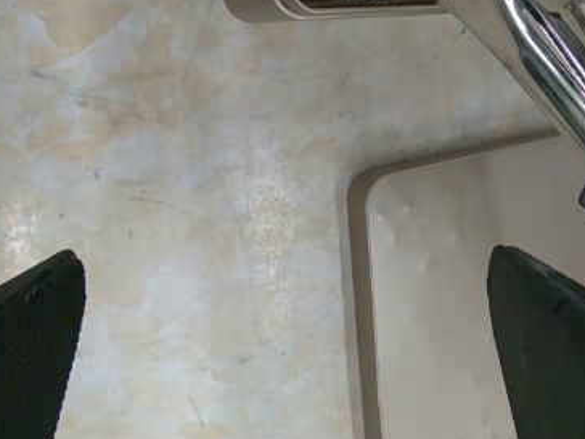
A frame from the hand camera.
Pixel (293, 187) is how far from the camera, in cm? 32.7
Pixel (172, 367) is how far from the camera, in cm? 32.2
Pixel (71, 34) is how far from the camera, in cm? 26.9
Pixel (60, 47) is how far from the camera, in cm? 26.9
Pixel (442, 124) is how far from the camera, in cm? 35.6
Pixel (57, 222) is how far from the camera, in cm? 28.4
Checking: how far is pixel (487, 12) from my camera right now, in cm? 24.6
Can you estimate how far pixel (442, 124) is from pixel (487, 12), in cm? 11.3
